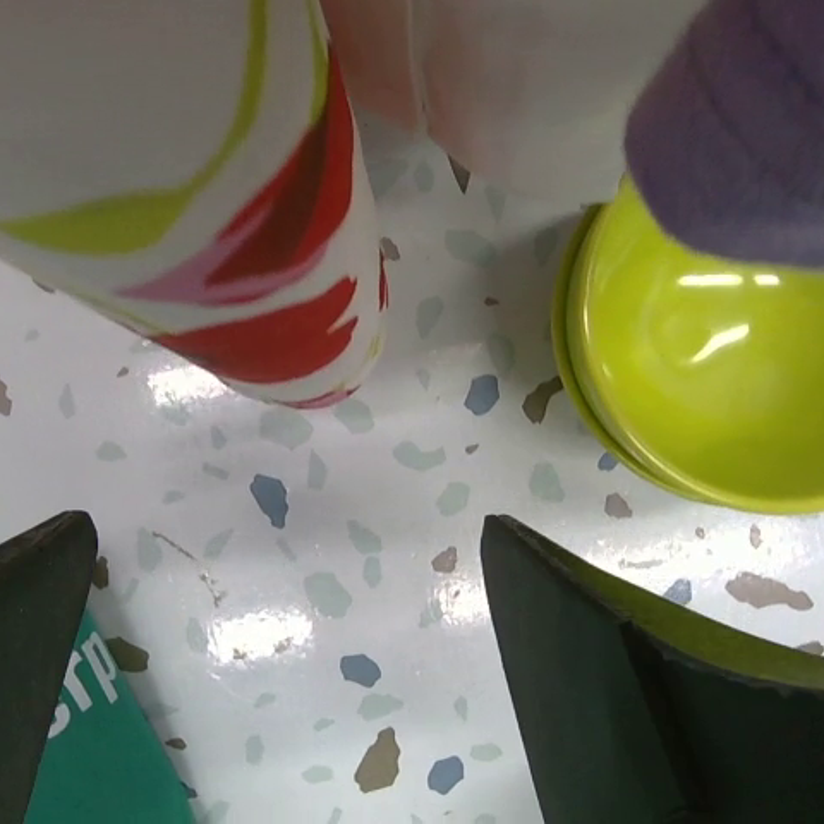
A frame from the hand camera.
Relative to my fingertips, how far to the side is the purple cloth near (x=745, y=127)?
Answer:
0.039 meters to the right to line up with the purple cloth near (x=745, y=127).
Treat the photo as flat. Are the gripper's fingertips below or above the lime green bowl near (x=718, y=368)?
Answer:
In the photo, the gripper's fingertips are below the lime green bowl near (x=718, y=368).
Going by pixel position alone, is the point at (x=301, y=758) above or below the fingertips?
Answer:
In the shot, the point at (x=301, y=758) is below the fingertips.
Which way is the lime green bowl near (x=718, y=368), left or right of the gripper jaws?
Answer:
Right, judging by the image.
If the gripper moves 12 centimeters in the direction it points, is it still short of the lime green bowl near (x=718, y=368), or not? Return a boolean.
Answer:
False
